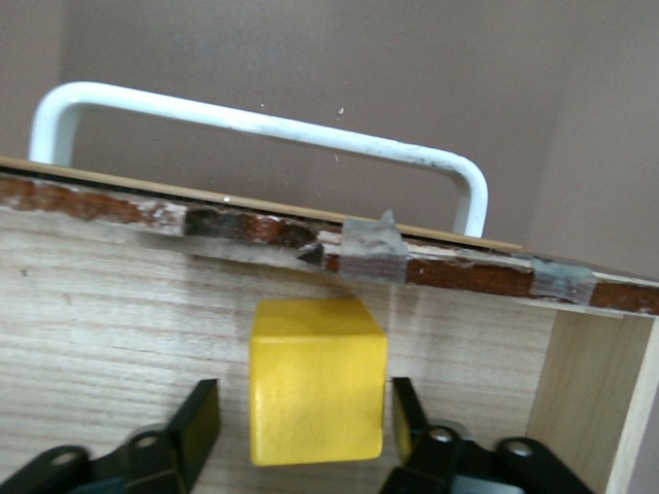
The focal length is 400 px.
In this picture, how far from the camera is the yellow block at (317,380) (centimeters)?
13.6 cm.
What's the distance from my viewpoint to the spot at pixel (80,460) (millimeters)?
101 mm.
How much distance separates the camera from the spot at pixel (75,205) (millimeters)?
104 mm.
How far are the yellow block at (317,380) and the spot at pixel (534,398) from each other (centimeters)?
13.4 cm.
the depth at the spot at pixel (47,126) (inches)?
5.3 in.
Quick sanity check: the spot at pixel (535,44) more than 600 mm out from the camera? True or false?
False.
